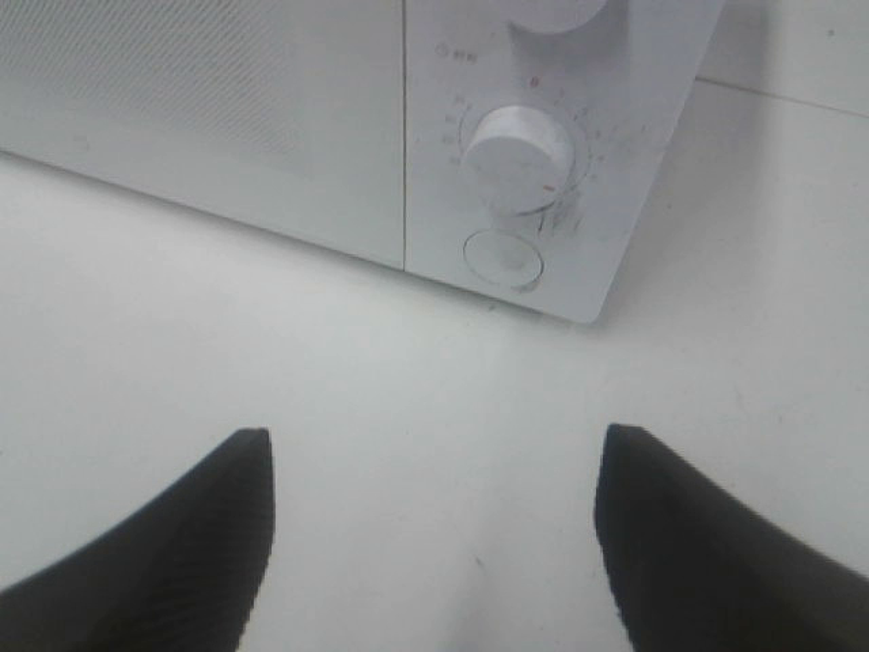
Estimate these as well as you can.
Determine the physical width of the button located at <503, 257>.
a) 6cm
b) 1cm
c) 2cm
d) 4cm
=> d) 4cm
